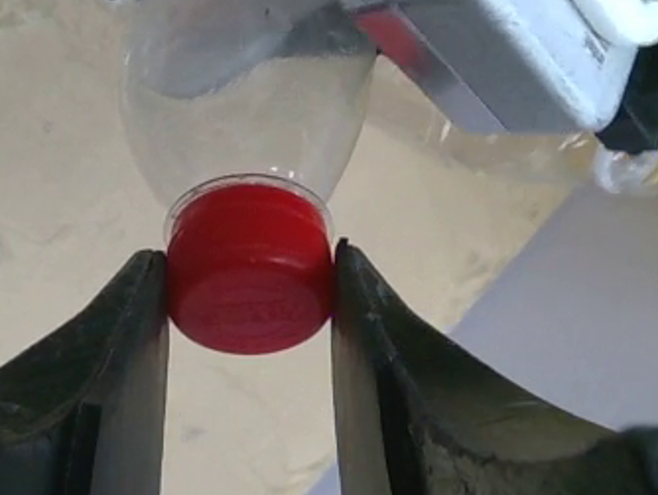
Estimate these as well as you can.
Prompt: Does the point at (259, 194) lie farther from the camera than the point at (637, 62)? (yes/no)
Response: yes

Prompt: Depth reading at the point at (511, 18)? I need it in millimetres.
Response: 99 mm

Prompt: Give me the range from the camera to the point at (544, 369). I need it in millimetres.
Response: 683 mm

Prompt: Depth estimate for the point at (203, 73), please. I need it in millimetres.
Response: 162 mm

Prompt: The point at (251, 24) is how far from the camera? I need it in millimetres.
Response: 159 mm

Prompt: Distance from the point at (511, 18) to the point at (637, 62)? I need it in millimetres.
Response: 34 mm

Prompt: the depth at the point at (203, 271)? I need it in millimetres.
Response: 139 mm

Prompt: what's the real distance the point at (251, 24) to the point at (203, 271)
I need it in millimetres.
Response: 55 mm

